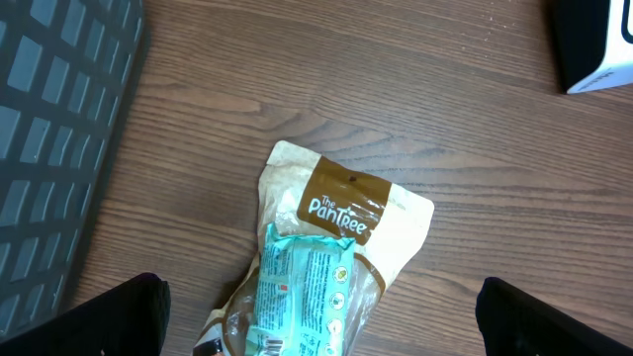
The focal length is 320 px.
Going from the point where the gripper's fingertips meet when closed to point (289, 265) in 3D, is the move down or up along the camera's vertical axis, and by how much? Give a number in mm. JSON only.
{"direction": "down", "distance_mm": 32}

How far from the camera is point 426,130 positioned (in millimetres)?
318

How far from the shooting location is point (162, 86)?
0.304 metres

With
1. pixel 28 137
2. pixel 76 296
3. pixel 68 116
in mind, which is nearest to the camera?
pixel 28 137

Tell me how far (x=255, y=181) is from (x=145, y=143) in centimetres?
10.8

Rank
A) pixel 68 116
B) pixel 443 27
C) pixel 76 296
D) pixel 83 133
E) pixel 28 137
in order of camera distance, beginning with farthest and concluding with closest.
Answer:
pixel 443 27
pixel 76 296
pixel 83 133
pixel 68 116
pixel 28 137

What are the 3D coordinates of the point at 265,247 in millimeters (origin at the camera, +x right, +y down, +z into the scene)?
(-41, 54, 252)

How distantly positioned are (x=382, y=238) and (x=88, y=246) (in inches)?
10.38

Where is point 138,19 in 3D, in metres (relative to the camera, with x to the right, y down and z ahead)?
(-0.148, -0.132, 0.263)

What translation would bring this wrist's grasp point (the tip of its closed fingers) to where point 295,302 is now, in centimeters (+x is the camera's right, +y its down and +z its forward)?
(-1.6, 6.0, 14.8)

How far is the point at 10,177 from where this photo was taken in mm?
166

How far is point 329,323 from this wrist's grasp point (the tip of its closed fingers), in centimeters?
16.1

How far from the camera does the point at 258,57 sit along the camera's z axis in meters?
0.312

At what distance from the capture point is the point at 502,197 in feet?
1.047

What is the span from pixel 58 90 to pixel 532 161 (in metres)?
0.396

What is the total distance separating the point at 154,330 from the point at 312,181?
0.193 metres

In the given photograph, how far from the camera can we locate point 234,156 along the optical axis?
30.4 cm

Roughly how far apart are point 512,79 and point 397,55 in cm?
12.3

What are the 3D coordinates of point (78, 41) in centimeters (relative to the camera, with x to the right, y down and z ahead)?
(-14.5, -8.4, 19.3)

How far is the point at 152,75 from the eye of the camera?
30.4 centimetres

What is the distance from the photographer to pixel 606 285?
320 mm

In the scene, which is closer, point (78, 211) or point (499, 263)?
point (78, 211)

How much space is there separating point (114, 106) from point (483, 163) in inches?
13.28

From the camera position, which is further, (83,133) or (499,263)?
(499,263)

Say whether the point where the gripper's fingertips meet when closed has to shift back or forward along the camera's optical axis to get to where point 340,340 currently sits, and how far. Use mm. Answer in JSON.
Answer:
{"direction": "forward", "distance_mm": 144}

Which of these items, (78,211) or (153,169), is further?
(153,169)

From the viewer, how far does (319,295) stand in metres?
0.239
